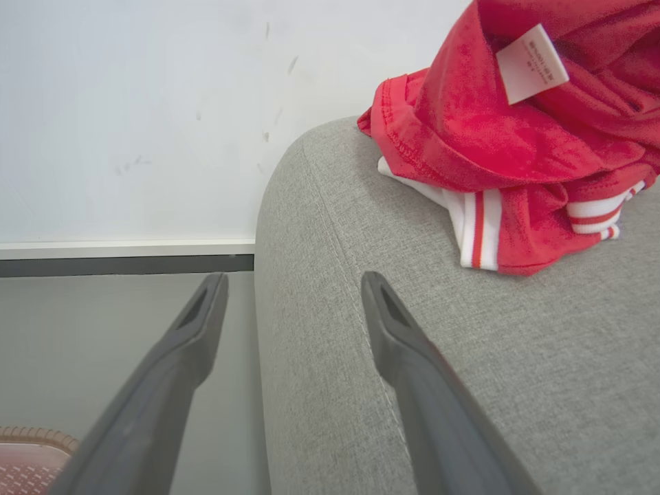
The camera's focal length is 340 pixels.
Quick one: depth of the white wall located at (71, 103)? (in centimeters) About 39.1 cm
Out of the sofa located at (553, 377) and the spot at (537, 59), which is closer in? The sofa located at (553, 377)
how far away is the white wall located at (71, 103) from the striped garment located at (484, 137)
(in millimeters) About 468 mm
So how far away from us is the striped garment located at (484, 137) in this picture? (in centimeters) About 15.4 cm
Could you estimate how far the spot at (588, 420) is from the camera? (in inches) About 4.0 in
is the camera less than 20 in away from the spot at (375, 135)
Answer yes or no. Yes
